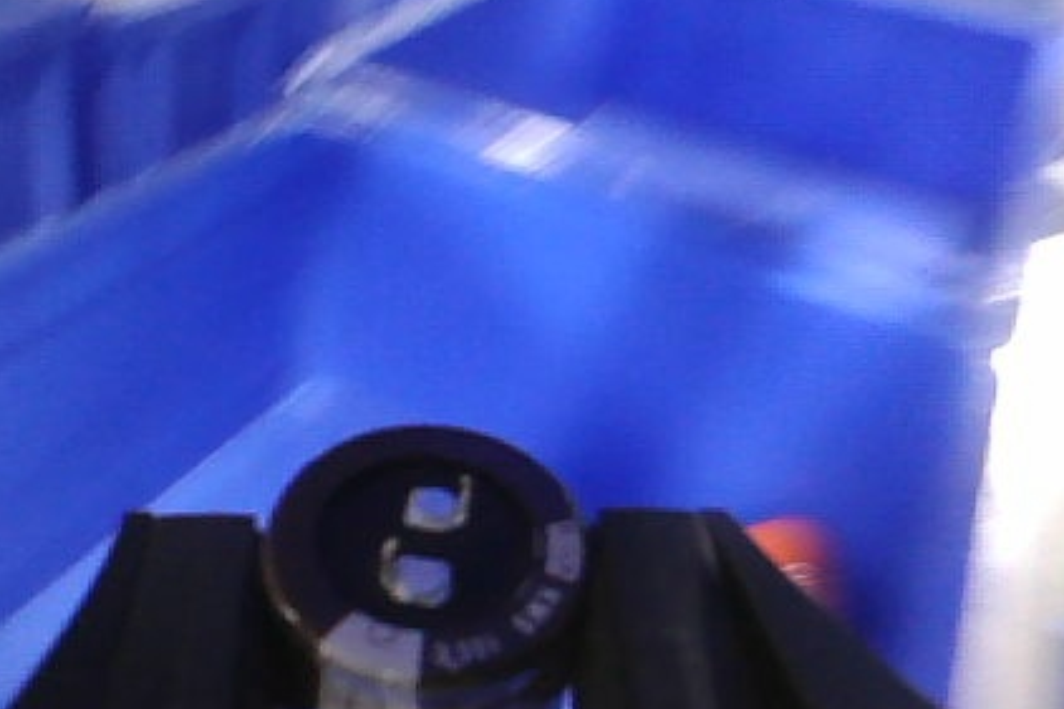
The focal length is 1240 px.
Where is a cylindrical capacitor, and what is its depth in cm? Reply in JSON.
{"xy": [427, 551], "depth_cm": 10.5}
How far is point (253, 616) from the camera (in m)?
0.097
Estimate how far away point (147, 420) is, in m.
0.497
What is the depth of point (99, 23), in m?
0.614
